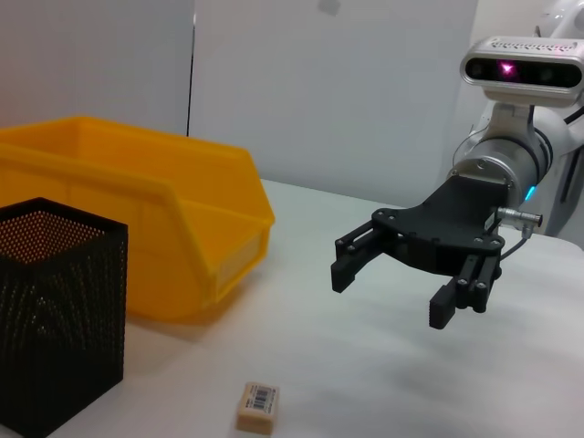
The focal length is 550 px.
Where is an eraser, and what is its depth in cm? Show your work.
Position in the image: (257, 405)
Edges: (239, 405), (276, 411)
Size in pixels = √((276 − 239)² + (411 − 405)²) = 37 px
Actual size ≈ 2.3 cm
Depth = focal length × actual size ÷ size in pixels = 550 × 2.3 ÷ 37 = 34.2 cm
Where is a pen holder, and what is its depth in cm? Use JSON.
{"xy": [55, 319], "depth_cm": 29.7}
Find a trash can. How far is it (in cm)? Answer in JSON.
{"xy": [138, 220], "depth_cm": 41.1}
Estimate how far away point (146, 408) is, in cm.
34.9
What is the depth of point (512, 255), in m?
0.689
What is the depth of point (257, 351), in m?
0.423
